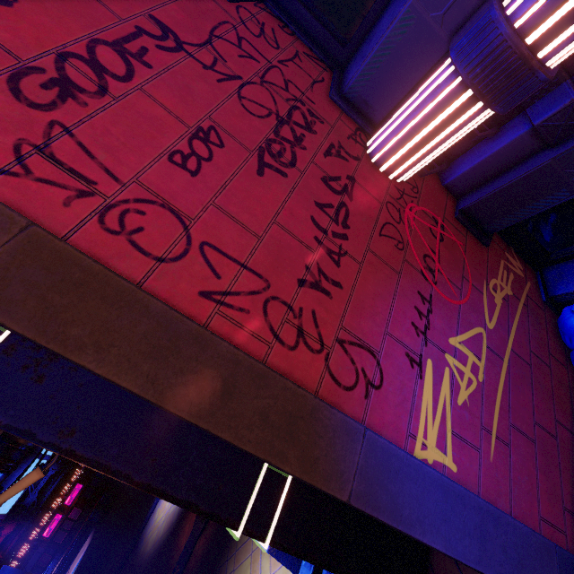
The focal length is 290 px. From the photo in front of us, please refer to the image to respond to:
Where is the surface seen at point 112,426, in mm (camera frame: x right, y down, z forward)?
(-1978, 1581, 3254)

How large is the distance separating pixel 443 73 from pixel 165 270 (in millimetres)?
3198

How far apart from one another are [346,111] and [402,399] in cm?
347

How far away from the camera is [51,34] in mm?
2131

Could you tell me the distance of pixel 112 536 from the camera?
2161 cm

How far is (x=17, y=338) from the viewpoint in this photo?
3.11 m

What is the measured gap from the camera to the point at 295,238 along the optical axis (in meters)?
2.63

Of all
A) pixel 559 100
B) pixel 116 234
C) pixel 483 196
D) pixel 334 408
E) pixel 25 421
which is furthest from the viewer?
pixel 483 196

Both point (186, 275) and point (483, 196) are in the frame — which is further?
point (483, 196)

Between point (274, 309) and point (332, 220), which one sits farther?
point (332, 220)

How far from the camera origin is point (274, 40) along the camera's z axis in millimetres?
3477

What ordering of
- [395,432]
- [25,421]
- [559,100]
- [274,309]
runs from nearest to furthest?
[274,309]
[395,432]
[25,421]
[559,100]

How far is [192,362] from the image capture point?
5.64 feet

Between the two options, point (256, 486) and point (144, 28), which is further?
point (256, 486)

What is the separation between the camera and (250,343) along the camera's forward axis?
82.8 inches

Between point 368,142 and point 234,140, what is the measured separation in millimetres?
1937

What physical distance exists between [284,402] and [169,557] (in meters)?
15.5

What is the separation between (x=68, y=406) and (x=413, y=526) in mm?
3481

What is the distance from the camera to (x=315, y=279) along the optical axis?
259 centimetres

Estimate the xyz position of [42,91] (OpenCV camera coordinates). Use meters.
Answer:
(-1.67, -1.34, 1.97)

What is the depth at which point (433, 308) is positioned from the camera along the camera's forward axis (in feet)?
10.8

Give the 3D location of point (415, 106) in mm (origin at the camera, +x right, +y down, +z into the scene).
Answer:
(1377, -1933, 3070)

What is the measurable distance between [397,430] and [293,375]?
1118 mm
